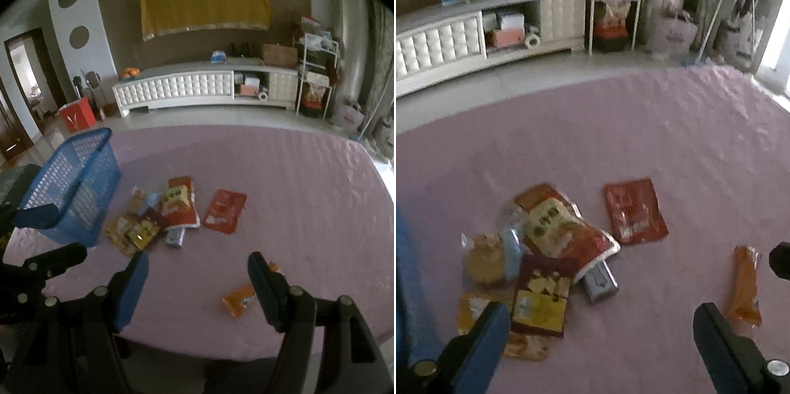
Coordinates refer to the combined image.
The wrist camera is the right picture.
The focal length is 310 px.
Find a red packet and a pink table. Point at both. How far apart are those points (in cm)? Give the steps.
Red packet: pixel (635, 210), depth ≈ 34.8 cm
Pink table: pixel (695, 136), depth ≈ 44.8 cm
Gap in the image plane ≈ 16.0 cm
Depth gap = 44.8 - 34.8 = 10.0 cm
Distance = sqrt(gap in the image plane^2 + depth gap^2) = sqrt(16.0^2 + 10.0^2) = 18.9 cm
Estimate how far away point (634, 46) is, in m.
1.624
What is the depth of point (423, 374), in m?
0.065
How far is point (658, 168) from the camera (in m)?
0.398
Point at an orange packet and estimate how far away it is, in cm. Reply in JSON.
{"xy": [744, 285], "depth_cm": 28.2}
